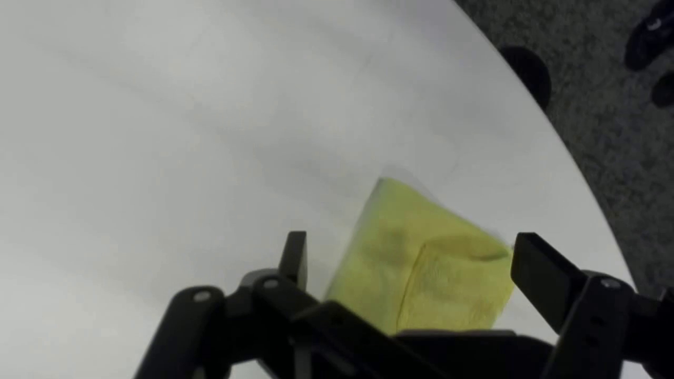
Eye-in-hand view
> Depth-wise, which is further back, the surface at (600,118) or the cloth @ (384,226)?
the surface at (600,118)
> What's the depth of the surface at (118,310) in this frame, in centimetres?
around 23.4 cm
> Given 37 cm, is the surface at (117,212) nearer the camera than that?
yes
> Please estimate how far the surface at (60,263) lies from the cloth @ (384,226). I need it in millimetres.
around 198 mm
